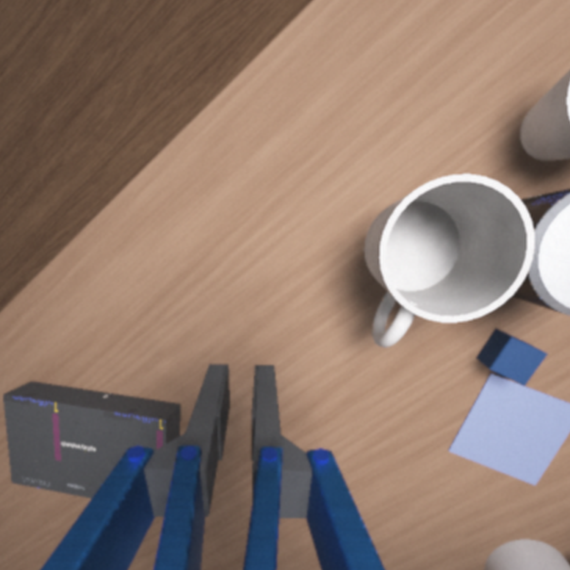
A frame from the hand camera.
[request] What left-right and up-down translation of the end effector aligns it with the tile at column 514, row 429, leaving depth alone?
[reply] 23.2 cm to the right, 14.9 cm down
[request] Is the box at column 79, row 434 higher or lower than the gripper's aim point in the wrist camera, and by what distance?
[reply] 17.6 cm down
[request] How do I get my jaws over to the mug at column 448, row 252? Need all three directions.
[reply] 16.1 cm to the right, 0.1 cm up, 17.0 cm forward
[request] how far ahead of the gripper tips is the box at column 79, row 434 along its axis
[reply] About 14.2 cm
